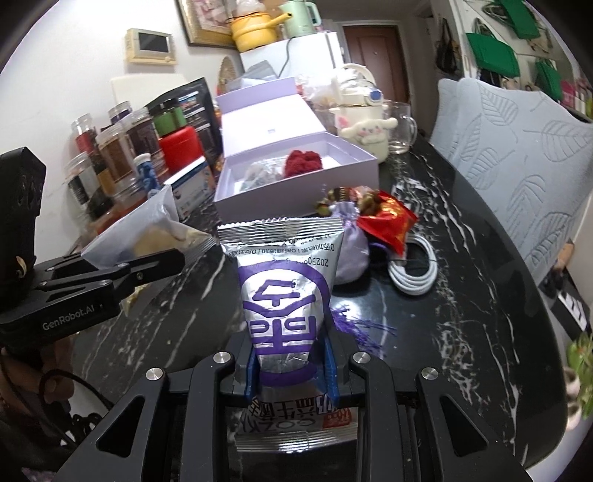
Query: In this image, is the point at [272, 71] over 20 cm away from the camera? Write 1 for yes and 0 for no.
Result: 1
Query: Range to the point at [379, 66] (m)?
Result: Around 2.576 m.
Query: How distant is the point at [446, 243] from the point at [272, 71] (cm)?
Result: My estimate is 74.6 cm.
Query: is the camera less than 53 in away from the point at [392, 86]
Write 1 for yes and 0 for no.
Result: 0
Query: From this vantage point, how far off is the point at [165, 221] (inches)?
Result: The point at [165, 221] sits about 5.7 in away.
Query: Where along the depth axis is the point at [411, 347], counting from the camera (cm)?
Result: That's 14.3 cm.
